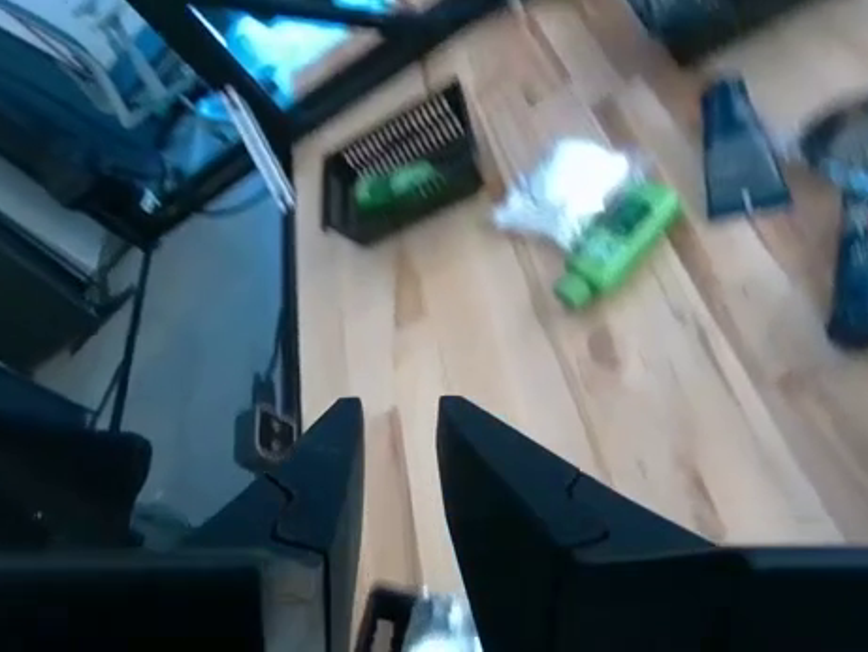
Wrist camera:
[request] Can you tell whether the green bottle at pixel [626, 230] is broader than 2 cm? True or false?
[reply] true
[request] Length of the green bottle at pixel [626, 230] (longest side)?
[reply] ~10.2 cm
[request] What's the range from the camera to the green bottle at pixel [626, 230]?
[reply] ~40.3 cm
